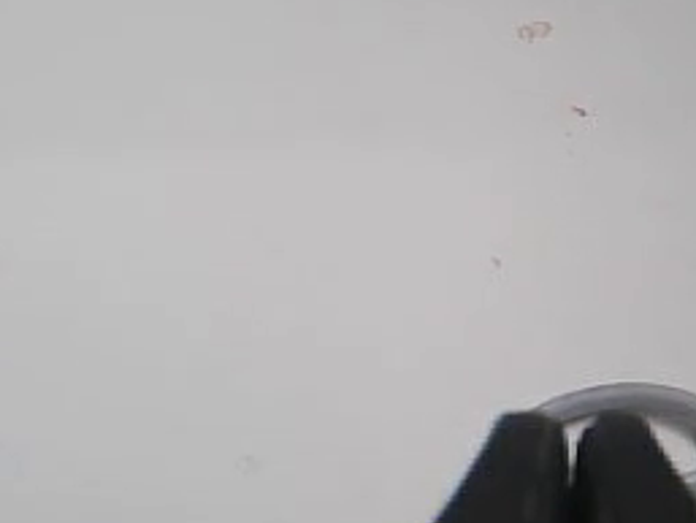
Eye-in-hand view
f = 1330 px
### How far does the camera sit from the spot at pixel <507, 220>?
45.3 cm

### I want to know how far the spot at pixel <594, 369> is from the camera.
39.1 cm

### If you measured straight from the spot at pixel <507, 220> to the spot at pixel <518, 155> with a ruler, what would you get?
4.2 cm

### Assess if the spot at pixel <88, 163> is at a larger distance from the camera than the spot at pixel <407, 402>.
yes

### depth of the spot at pixel <494, 239>
44.5 cm

### Less than 32 cm from the camera: is that where the spot at pixel <407, 193> is?
no

### From the spot at pixel <407, 193>, how far is the spot at pixel <594, 369>?
11.0 cm

